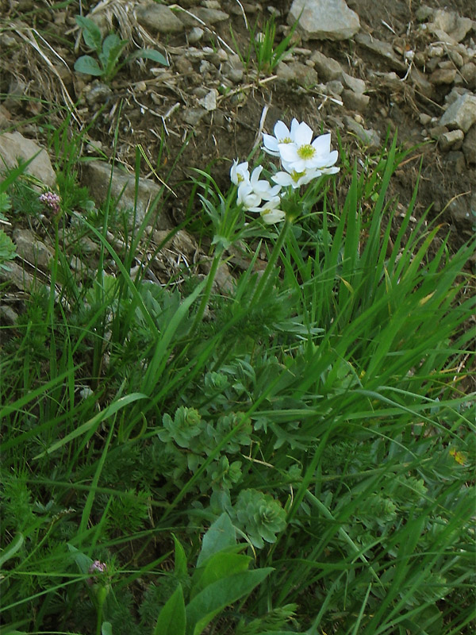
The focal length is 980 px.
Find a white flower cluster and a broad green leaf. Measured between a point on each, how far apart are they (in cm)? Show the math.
White flower cluster: at (293, 164), depth ≈ 57.8 cm
Broad green leaf: at (219, 570), depth ≈ 50.6 cm
Difference across the image ≈ 22.4 cm
Depth difference = 57.8 - 50.6 = 7.2 cm
Straight-line distance = sqrt(difference across the image^2 + depth difference^2) = sqrt(22.4^2 + 7.2^2) = 23.5 cm
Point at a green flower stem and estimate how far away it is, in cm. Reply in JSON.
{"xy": [271, 262], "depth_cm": 58.3}
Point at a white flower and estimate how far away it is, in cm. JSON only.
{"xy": [308, 150], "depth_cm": 59.0}
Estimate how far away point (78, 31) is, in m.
0.848
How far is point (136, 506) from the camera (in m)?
0.526
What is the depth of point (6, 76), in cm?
78.8
